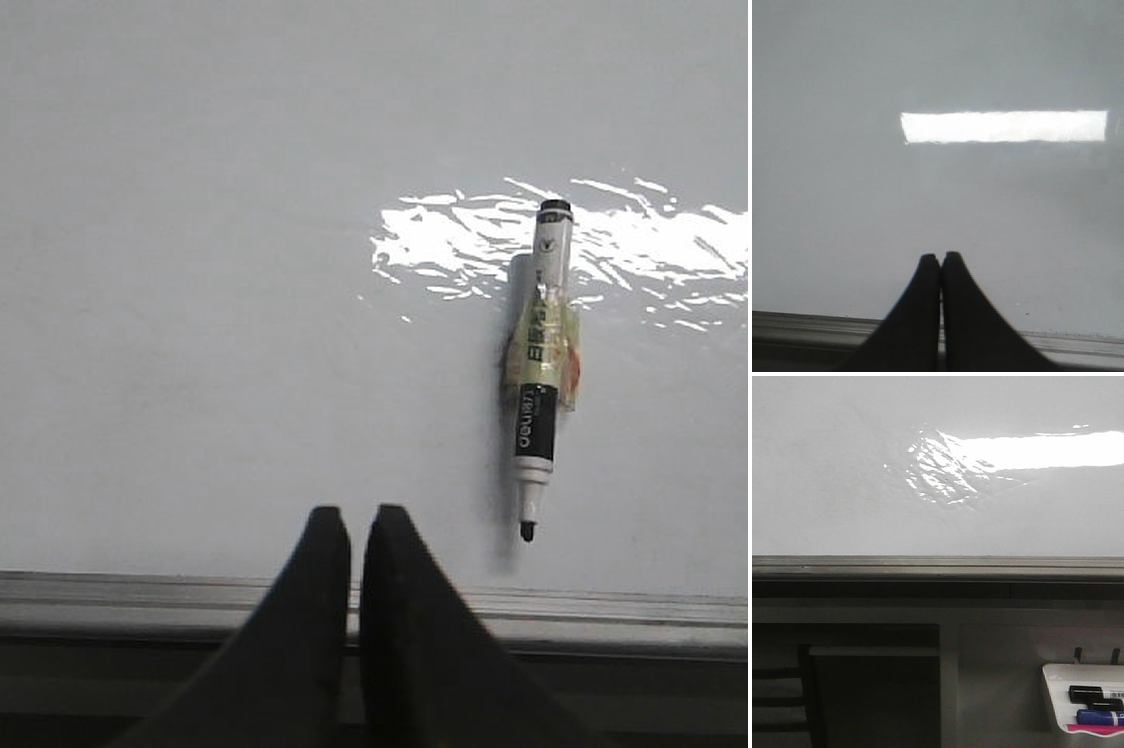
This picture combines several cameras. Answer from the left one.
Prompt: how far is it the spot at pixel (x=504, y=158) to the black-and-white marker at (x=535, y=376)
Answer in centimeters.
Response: 11.4

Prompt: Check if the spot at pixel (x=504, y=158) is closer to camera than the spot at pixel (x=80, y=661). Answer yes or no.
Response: no

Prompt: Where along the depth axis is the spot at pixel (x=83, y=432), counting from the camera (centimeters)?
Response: 29.4

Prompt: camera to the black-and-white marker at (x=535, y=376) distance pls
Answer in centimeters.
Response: 29.2

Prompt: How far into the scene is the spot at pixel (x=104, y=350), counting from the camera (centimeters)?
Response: 30.5

